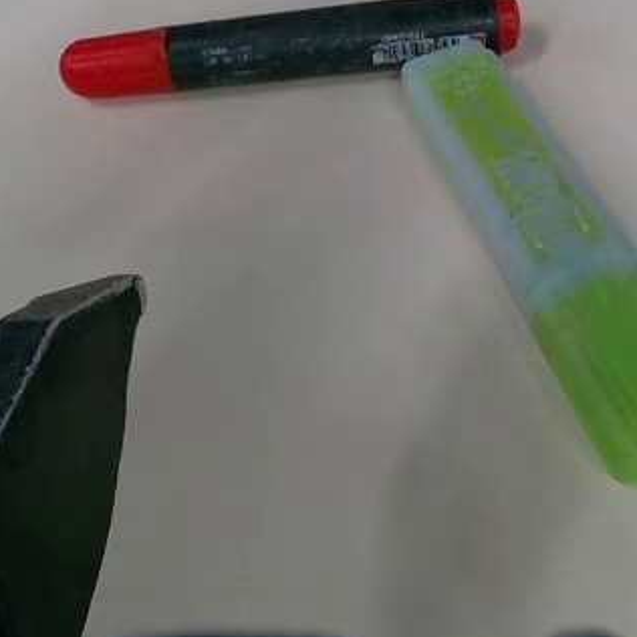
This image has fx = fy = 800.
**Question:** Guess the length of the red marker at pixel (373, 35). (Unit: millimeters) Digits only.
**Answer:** 126

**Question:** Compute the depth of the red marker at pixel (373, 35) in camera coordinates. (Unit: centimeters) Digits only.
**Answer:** 21.3

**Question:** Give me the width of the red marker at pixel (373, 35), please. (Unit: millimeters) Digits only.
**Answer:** 18

